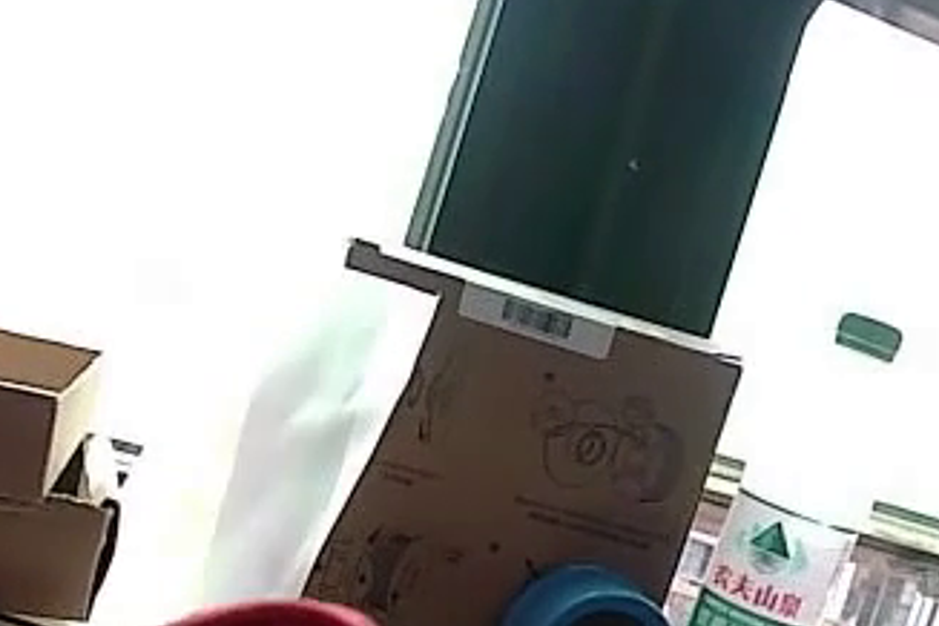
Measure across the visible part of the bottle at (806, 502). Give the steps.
Physical size ≈ 8.8 cm
Endpoints: (741, 488), (864, 516)
Size in pixels = √((864 − 741)² + (516 − 488)²) = 126 px
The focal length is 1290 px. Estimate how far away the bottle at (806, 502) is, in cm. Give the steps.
Distance = focal length × physical size ÷ size in pixels = 1290 × 8.8 ÷ 126 = 90.1 cm
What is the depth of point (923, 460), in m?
1.30
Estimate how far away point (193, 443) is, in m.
1.13
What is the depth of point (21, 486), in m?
0.74
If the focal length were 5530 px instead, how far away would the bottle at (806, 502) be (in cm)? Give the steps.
Distance = focal length × physical size ÷ size in pixels = 5530 × 8.8 ÷ 126 = 386.2 cm
